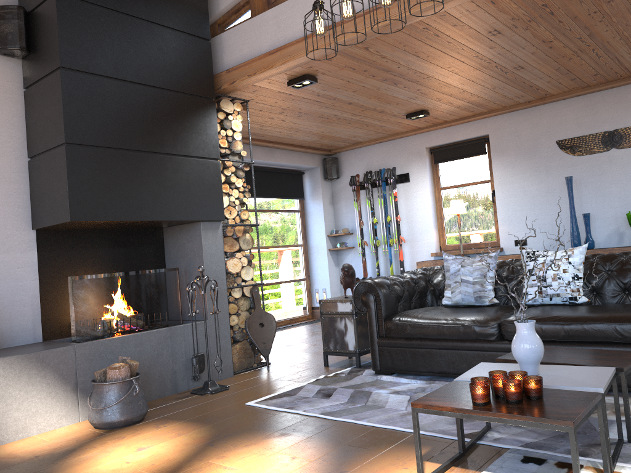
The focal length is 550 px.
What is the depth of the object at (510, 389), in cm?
226.0
